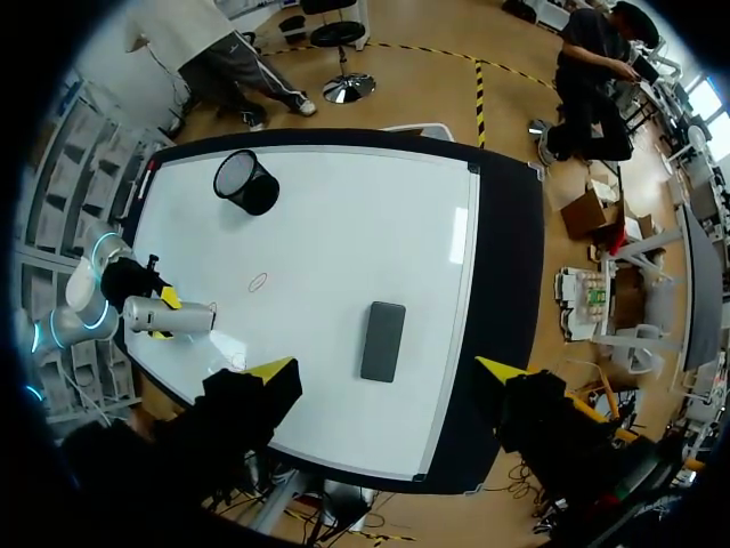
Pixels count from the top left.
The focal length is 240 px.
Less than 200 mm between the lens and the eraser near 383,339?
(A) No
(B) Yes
(A)
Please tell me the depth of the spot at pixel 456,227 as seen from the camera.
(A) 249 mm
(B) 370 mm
(B)
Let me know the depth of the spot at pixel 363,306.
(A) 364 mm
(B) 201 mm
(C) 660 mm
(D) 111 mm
(A)
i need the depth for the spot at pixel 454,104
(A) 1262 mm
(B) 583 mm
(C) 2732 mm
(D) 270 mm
(A)
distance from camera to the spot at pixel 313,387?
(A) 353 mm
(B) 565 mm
(A)
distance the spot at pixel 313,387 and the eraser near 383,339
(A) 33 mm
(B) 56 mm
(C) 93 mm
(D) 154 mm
(D)
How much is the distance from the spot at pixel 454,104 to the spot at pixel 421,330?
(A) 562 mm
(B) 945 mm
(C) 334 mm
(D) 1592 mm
(D)
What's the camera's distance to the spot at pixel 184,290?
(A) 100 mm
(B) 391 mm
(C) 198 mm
(B)
